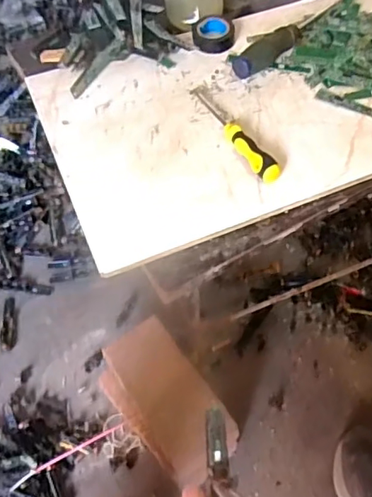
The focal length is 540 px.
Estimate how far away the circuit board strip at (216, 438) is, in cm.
37.4
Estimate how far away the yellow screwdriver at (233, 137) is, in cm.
56.8
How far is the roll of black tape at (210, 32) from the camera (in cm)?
66.0
